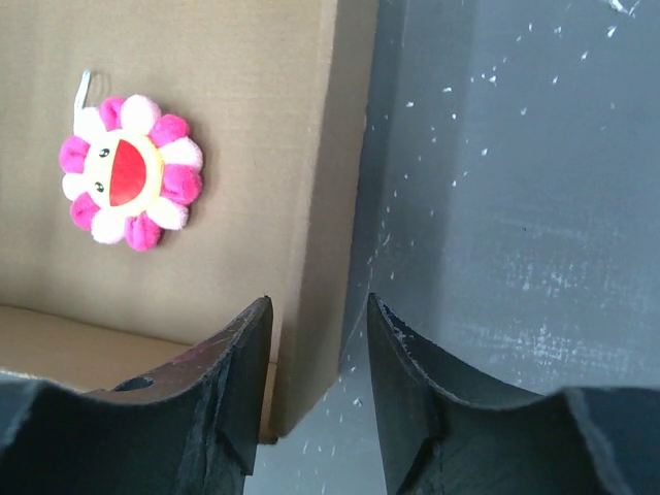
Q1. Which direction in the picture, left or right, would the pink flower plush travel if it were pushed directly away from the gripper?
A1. Left

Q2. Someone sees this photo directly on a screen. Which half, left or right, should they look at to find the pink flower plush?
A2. Left

